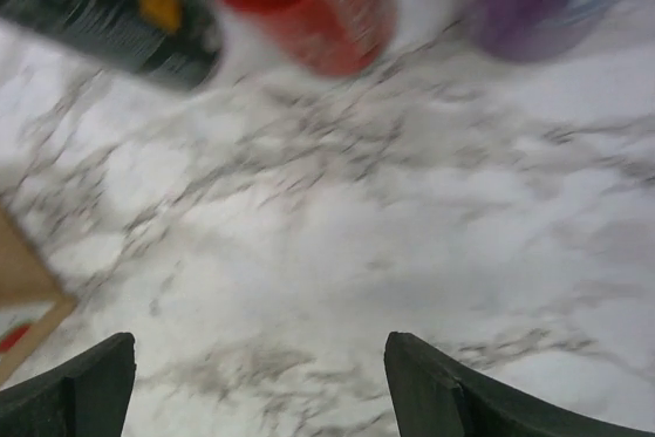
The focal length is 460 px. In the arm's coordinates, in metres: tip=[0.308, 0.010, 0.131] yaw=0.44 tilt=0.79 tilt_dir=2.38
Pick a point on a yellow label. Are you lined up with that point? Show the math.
Yellow label: pixel (164, 20)
Going straight down, the gripper lands at: (338, 284)
Error right in the image: about -0.066 m
Error up in the image: about 0.124 m
Image right, in the arm's axes = (cos(yaw), sin(yaw)) = (cos(0.44), sin(0.44)) = (0.905, 0.426)
Image up, in the arm's axes = (-sin(yaw), cos(yaw)) = (-0.426, 0.905)
Move = error right * image right + error up * image up = -0.066 * (0.905, 0.426) + 0.124 * (-0.426, 0.905) = (-0.113, 0.084) m
Goal = tip + move = (0.308, 0.010) + (-0.113, 0.084) = (0.195, 0.094) m
Distance to move = sqrt((-0.113)^2 + 0.084^2) = 0.141 m
Lined up (within 0.02 m)? 0.141 >= 0.02, so no
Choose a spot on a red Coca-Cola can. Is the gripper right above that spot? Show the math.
Red Coca-Cola can: pixel (335, 38)
Going straight down, the gripper lands at: (338, 284)
Error right in the image: about 0.011 m
Error up in the image: about 0.109 m
Image right, in the arm's axes = (cos(yaw), sin(yaw)) = (cos(0.44), sin(0.44)) = (0.905, 0.426)
Image up, in the arm's axes = (-sin(yaw), cos(yaw)) = (-0.426, 0.905)
Move = error right * image right + error up * image up = 0.011 * (0.905, 0.426) + 0.109 * (-0.426, 0.905) = (-0.036, 0.103) m
Goal = tip + move = (0.308, 0.010) + (-0.036, 0.103) = (0.272, 0.113) m
Distance to move = sqrt((-0.036)^2 + 0.103^2) = 0.109 m
Lined up (within 0.02 m)? 0.109 >= 0.02, so no
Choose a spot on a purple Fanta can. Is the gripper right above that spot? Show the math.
Purple Fanta can: pixel (516, 29)
Going straight down, the gripper lands at: (338, 284)
Error right in the image: about 0.083 m
Error up in the image: about 0.121 m
Image right, in the arm's axes = (cos(yaw), sin(yaw)) = (cos(0.44), sin(0.44)) = (0.905, 0.426)
Image up, in the arm's axes = (-sin(yaw), cos(yaw)) = (-0.426, 0.905)
Move = error right * image right + error up * image up = 0.083 * (0.905, 0.426) + 0.121 * (-0.426, 0.905) = (0.024, 0.145) m
Goal = tip + move = (0.308, 0.010) + (0.024, 0.145) = (0.332, 0.155) m
Distance to move = sqrt(0.024^2 + 0.145^2) = 0.147 m
Lined up (within 0.02 m)? 0.147 >= 0.02, so no
